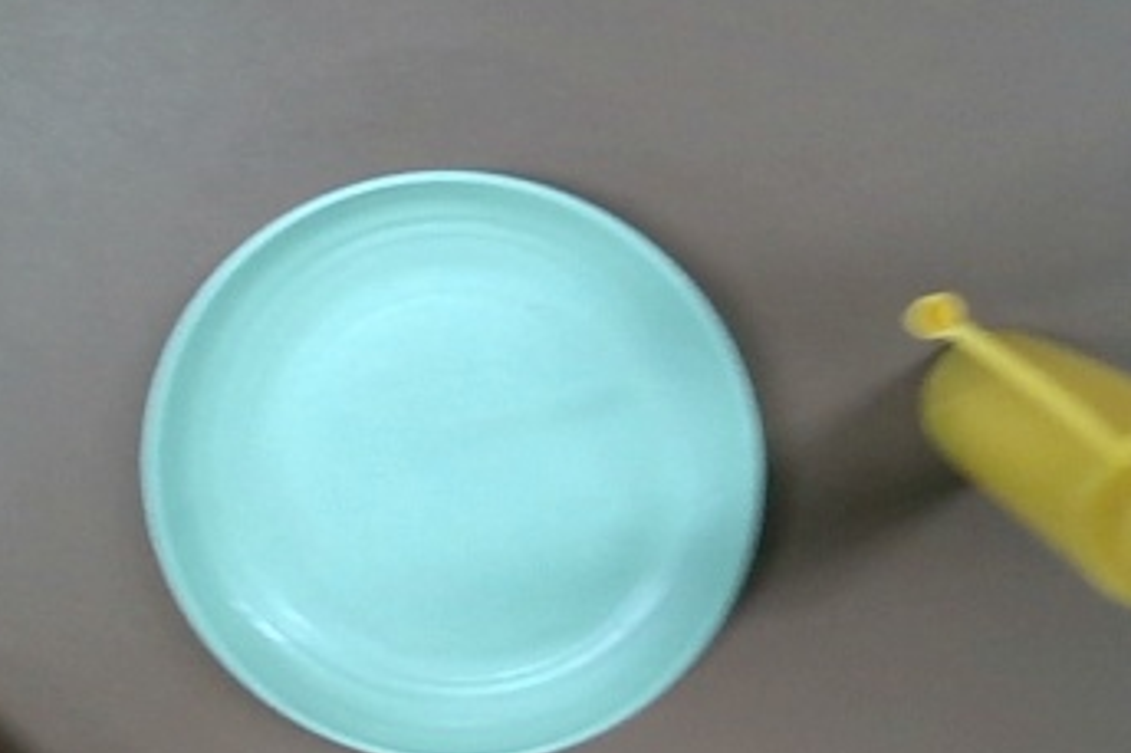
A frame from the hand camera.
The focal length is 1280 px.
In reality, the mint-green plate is 19.9 centimetres wide.
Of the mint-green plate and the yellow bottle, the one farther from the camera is the mint-green plate.
